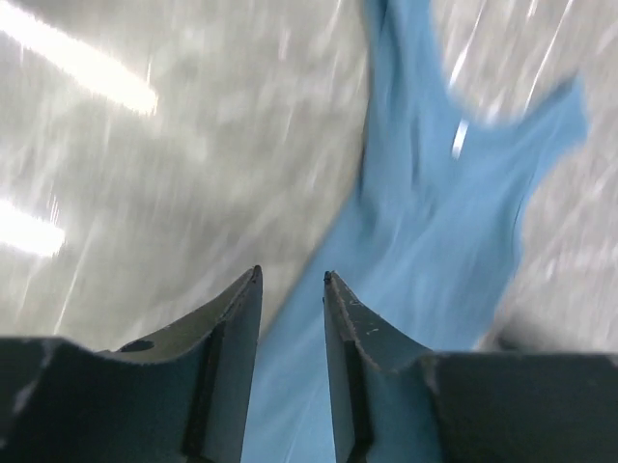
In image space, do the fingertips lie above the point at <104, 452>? yes
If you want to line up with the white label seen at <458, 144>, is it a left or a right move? right
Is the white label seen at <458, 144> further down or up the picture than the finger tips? up
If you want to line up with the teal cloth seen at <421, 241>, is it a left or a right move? right
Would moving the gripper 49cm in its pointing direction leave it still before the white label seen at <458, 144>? no
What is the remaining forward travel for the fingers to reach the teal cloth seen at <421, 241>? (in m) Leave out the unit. 0.141
